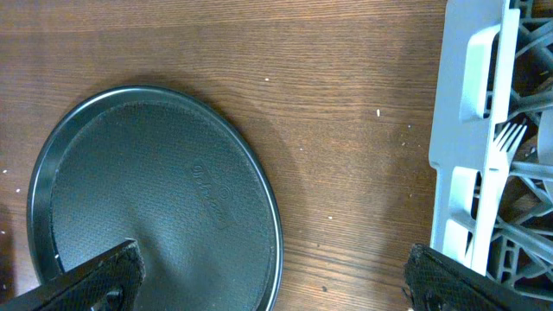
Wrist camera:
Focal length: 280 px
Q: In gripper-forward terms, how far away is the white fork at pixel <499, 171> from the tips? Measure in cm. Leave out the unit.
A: 7.6
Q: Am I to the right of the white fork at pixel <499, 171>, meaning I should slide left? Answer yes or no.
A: no
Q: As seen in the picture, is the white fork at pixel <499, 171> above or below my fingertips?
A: above
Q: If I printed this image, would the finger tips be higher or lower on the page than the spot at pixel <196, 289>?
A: higher
